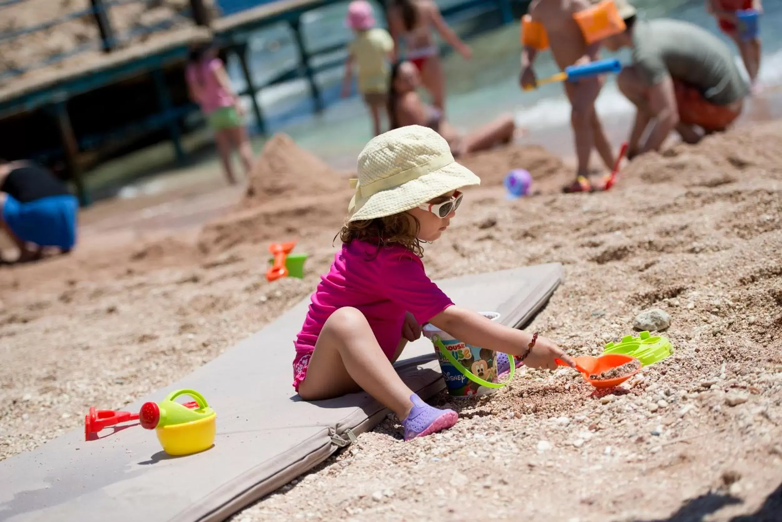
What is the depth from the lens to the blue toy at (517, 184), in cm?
521.1
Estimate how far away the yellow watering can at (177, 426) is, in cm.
232.4
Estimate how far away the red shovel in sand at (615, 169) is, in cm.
474.2
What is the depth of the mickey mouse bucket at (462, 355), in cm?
256.6
